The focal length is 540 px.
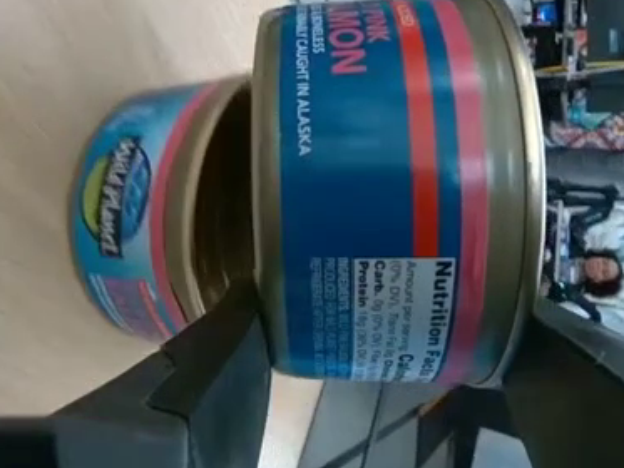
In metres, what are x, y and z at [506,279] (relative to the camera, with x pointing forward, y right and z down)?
(0.086, 0.031, 0.007)

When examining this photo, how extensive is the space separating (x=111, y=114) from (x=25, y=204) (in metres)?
0.034

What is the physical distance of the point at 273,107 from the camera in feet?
0.281

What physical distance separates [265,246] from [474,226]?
0.033 metres

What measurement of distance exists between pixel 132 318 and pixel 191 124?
51 millimetres

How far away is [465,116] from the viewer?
0.272 feet

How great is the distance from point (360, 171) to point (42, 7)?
93 millimetres

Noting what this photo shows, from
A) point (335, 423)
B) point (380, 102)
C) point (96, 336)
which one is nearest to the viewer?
point (380, 102)

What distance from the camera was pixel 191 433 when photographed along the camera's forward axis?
0.064 m

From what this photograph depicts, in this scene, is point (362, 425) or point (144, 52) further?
point (362, 425)

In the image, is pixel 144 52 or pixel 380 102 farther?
pixel 144 52

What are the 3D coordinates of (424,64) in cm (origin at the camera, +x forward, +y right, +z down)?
(8.6, 1.8, -2.7)

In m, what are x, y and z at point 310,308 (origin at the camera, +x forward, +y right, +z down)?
(0.090, 0.000, 0.012)

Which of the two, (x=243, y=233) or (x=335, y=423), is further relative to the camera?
(x=335, y=423)

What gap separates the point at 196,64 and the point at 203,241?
0.083 m

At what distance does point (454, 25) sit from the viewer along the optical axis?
0.291ft

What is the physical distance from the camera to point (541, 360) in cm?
8.4

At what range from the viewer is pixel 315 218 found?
0.279 feet

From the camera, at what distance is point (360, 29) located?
0.091 meters

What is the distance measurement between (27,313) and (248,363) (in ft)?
0.230

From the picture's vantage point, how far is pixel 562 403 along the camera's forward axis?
7.8cm

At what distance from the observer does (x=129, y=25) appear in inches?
5.89

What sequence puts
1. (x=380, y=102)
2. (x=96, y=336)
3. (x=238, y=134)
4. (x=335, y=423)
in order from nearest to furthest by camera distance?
(x=380, y=102) → (x=238, y=134) → (x=96, y=336) → (x=335, y=423)
